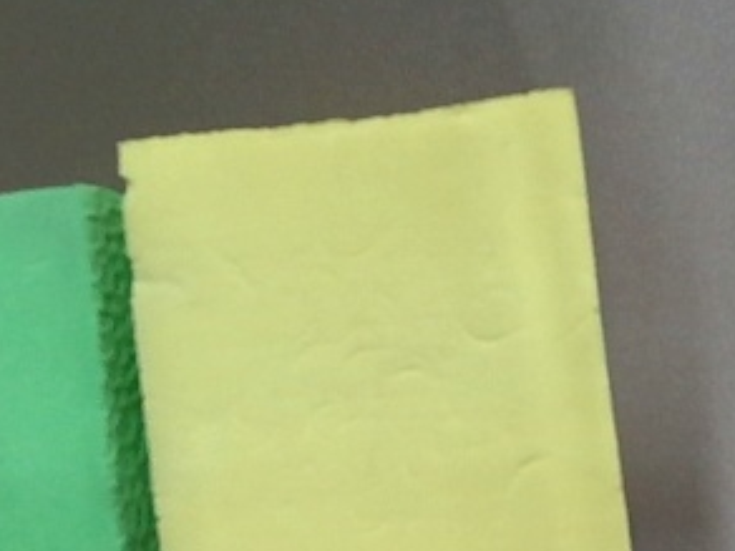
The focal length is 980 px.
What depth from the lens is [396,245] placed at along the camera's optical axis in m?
0.12

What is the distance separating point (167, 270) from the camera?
0.13 m

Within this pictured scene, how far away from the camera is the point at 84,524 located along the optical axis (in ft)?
0.43

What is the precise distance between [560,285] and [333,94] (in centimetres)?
8.7

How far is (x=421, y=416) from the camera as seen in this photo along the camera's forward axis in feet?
0.40

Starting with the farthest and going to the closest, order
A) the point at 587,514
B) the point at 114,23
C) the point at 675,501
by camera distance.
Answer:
the point at 114,23 > the point at 675,501 > the point at 587,514

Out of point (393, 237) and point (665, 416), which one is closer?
point (393, 237)

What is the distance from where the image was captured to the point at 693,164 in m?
0.18

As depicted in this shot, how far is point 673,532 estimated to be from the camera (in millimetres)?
171

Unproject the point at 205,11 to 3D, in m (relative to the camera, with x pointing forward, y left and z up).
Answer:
(0.200, 0.030, 0.050)

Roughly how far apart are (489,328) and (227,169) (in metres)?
0.04

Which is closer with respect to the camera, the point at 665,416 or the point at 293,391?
the point at 293,391

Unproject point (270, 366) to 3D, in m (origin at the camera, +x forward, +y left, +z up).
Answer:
(0.127, 0.012, -0.012)

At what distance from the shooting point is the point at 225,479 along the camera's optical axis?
12.6 cm

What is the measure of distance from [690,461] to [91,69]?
0.14 meters

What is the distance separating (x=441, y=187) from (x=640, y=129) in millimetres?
71

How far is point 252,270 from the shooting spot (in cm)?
12.8

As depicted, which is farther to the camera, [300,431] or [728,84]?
[728,84]

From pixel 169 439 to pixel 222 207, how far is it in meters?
0.03

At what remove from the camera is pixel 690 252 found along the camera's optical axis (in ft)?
0.57

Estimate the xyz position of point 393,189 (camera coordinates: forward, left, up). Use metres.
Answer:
(0.125, -0.004, 0.011)

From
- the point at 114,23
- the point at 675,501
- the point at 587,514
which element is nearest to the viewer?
the point at 587,514
